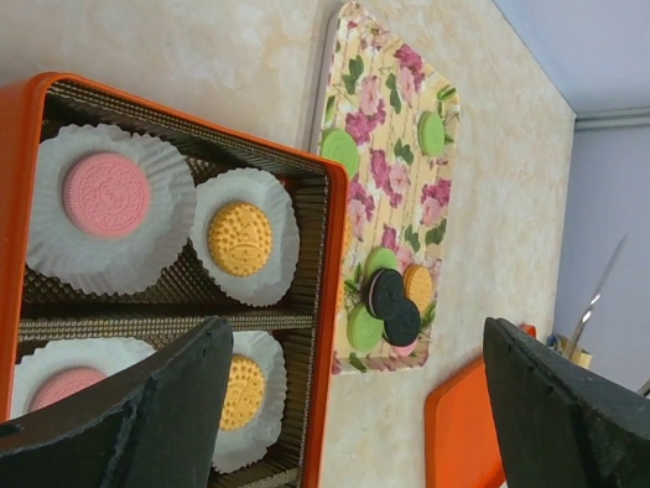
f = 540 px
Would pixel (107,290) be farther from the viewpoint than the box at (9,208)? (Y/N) Y
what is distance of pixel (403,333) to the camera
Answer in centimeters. That's 50.0 centimeters.
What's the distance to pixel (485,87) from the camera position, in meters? 0.658 meters or so.
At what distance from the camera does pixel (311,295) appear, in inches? The camera is 14.5 inches from pixel (311,295).
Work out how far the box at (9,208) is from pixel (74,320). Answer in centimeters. Approximately 6.0 centimeters.
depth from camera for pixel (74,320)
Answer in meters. Roughly 0.251 meters.
